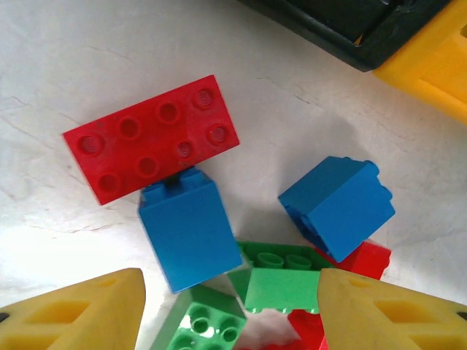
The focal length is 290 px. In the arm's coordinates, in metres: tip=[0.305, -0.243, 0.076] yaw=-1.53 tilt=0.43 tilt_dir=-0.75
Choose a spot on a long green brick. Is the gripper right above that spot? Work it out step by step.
Long green brick: pixel (206, 320)
Where the gripper would land: (211, 253)
Gap right in the picture ~ -0.001 m
Gap up in the picture ~ -0.037 m
Picture right, in the arm's axes = (cos(yaw), sin(yaw)) = (cos(-1.53), sin(-1.53)) = (0.041, -0.999)
Picture up, in the arm's axes = (-sin(yaw), cos(yaw)) = (0.999, 0.041)
Move = gap right * picture right + gap up * picture up = -0.001 * (0.041, -0.999) + (-0.037) * (0.999, 0.041) = (-0.037, -0.001) m
New position = tip + move = (0.305, -0.243) + (-0.037, -0.001) = (0.268, -0.244) m
Length of the move = sqrt((-0.037)**2 + (-0.001)**2) = 0.037 m
Lined up (within 0.02 m)? 0.037 >= 0.02, so no
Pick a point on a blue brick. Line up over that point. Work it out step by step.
Blue brick: pixel (182, 213)
Where the gripper would land: (211, 253)
Gap right in the picture ~ -0.011 m
Gap up in the picture ~ 0.017 m
Picture right, in the arm's axes = (cos(yaw), sin(yaw)) = (cos(-1.53), sin(-1.53)) = (0.041, -0.999)
Picture up, in the arm's axes = (-sin(yaw), cos(yaw)) = (0.999, 0.041)
Move = gap right * picture right + gap up * picture up = -0.011 * (0.041, -0.999) + 0.017 * (0.999, 0.041) = (0.017, 0.012) m
New position = tip + move = (0.305, -0.243) + (0.017, 0.012) = (0.322, -0.231) m
Length of the move = sqrt(0.017**2 + 0.012**2) = 0.021 m
Lined up before the move (within 0.02 m)? 0.021 >= 0.02, so no
